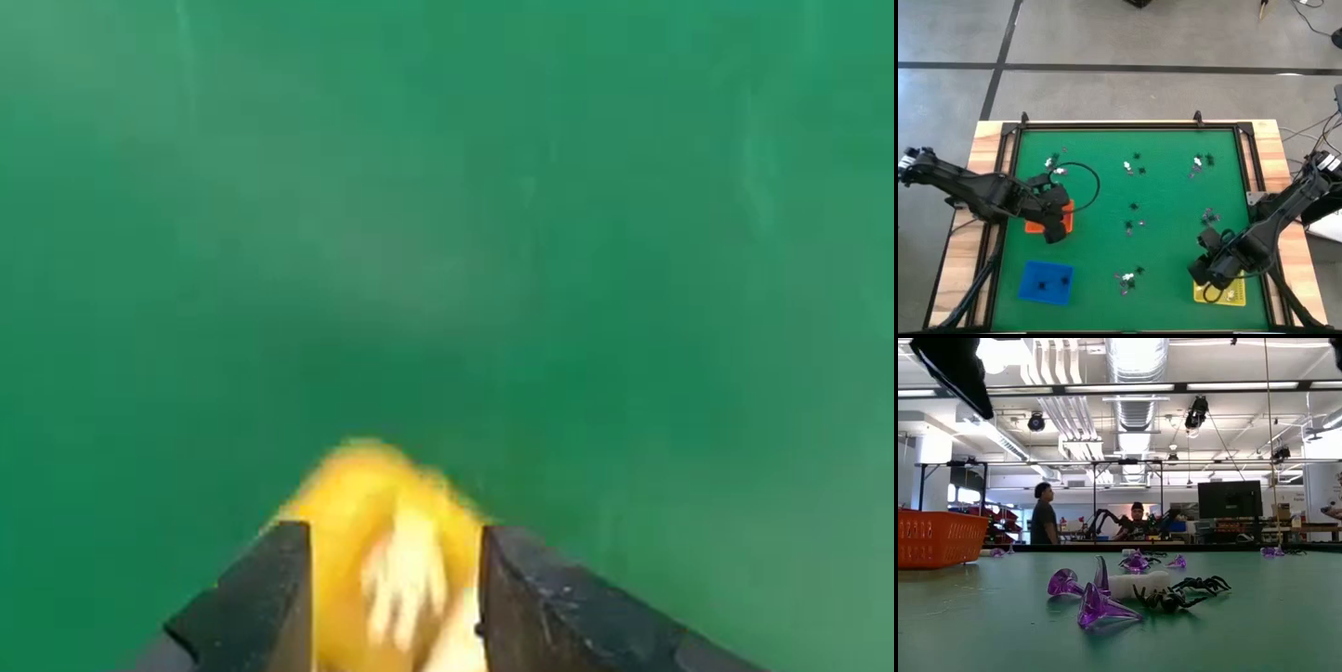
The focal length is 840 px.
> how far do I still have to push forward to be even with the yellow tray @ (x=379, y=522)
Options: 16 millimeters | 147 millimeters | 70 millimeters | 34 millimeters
70 millimeters
